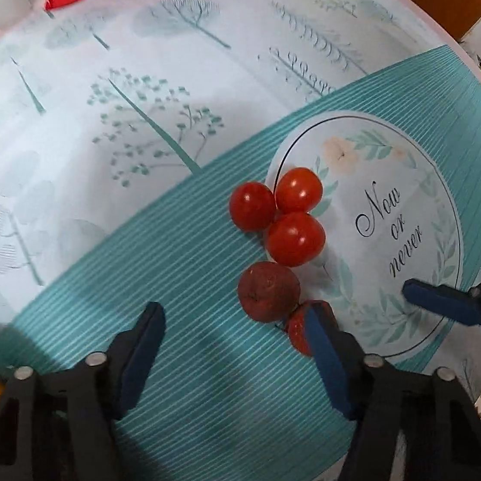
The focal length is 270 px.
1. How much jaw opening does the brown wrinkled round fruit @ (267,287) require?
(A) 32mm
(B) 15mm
A
